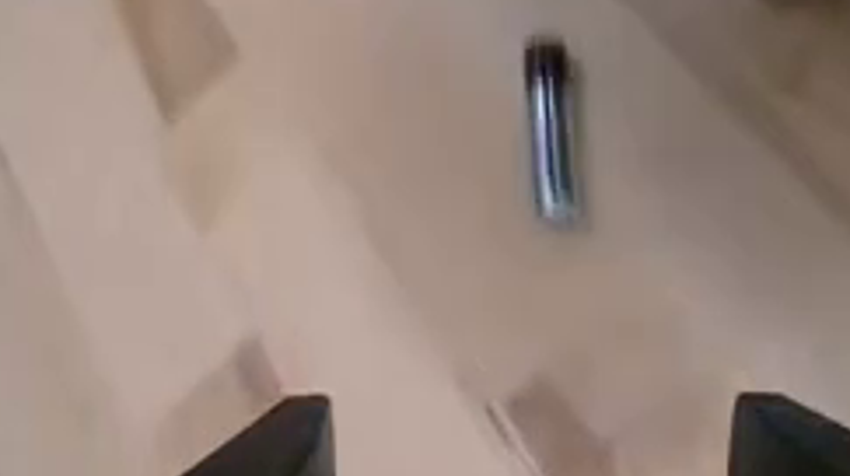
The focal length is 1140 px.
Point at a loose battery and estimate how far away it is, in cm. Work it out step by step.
Location: (550, 131)
Edges: (545, 39), (560, 227)
Size in the image = √((560 − 545)² + (227 − 39)²) = 189 px
Actual size ≈ 4.5 cm
Depth = focal length × actual size ÷ size in the image = 1140 × 4.5 ÷ 189 = 27.1 cm
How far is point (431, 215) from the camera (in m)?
0.28
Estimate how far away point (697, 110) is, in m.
0.25
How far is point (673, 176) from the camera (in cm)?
25.1
